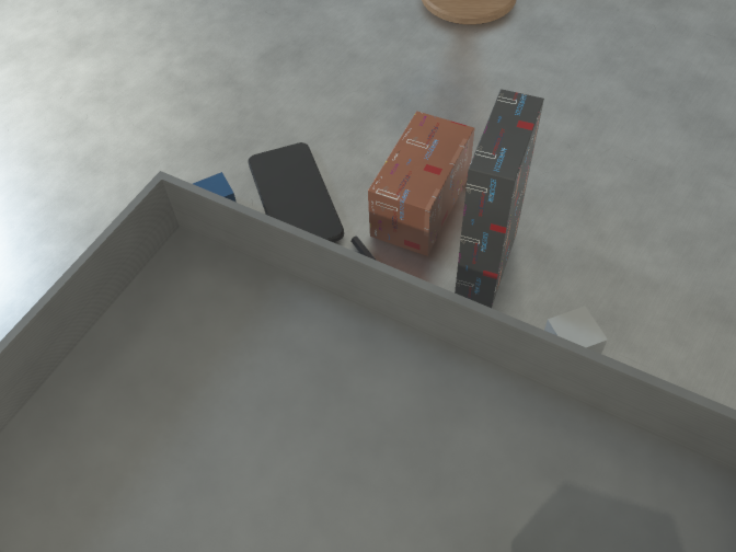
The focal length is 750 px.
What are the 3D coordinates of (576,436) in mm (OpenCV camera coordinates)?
(175, 134, 628)

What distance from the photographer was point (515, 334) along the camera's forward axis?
2.021 feet

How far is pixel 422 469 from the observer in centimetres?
61.6

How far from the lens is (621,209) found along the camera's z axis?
2.533 feet

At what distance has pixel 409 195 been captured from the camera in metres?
0.699

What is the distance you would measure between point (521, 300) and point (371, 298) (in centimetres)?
14.4

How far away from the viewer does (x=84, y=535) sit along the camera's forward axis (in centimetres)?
59.4

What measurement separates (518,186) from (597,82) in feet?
1.145

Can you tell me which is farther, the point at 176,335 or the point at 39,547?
the point at 176,335

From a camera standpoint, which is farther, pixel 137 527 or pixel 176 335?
pixel 176 335

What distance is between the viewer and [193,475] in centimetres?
61.9

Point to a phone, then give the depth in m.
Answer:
(296, 191), 0.791 m

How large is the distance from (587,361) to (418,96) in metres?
0.416

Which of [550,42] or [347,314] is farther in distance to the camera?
[550,42]

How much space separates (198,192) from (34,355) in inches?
8.02

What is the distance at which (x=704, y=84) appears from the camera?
87.7 centimetres

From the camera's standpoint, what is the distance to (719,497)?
1.951ft

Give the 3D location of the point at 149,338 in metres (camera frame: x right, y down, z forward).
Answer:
(-0.203, 0.058, 0.697)

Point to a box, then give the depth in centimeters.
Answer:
(420,182), 70.8 centimeters
